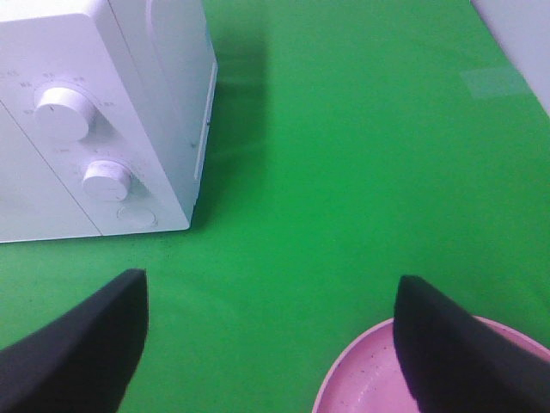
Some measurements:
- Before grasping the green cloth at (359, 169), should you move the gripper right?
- Yes
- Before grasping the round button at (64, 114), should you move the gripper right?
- No
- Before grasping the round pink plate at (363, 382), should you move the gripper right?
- Yes
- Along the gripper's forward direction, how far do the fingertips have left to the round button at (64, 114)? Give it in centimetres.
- Around 19.1 cm to go.
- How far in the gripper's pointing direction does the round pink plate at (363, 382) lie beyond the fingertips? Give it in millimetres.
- Something like 152 mm.
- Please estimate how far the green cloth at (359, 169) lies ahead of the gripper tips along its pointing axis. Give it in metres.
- 0.341 m or so.
